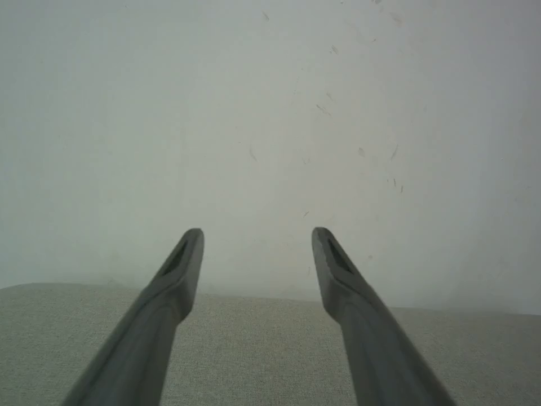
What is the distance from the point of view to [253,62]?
18.49 inches

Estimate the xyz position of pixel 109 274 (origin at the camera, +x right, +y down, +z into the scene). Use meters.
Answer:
(-0.340, 0.150, 0.586)

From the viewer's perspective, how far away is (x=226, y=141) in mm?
509

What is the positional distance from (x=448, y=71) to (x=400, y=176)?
0.664ft

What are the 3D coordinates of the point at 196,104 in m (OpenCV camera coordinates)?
(-0.130, -0.174, 0.487)

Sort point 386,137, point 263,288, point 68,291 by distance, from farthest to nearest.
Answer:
point 263,288 → point 386,137 → point 68,291

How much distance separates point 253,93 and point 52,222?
469 millimetres

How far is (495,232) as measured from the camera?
1.941 feet

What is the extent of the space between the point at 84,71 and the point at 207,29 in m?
0.224

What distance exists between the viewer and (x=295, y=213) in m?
0.559

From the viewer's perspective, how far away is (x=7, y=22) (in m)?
0.434

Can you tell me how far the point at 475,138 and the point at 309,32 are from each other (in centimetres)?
37.2

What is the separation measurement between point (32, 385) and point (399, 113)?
2.078 ft

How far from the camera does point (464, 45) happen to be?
0.473 metres

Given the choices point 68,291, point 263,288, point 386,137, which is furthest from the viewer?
point 263,288

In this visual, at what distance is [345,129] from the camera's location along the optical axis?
0.510 m

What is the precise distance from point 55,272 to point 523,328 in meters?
0.901

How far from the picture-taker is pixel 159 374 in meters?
0.067

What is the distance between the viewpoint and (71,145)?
0.501 metres

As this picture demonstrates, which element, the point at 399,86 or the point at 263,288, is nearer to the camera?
the point at 399,86

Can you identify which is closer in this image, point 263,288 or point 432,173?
point 432,173

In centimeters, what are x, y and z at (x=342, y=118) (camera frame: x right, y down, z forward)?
(13.1, -15.3, 50.4)

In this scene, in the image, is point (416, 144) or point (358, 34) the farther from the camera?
point (416, 144)
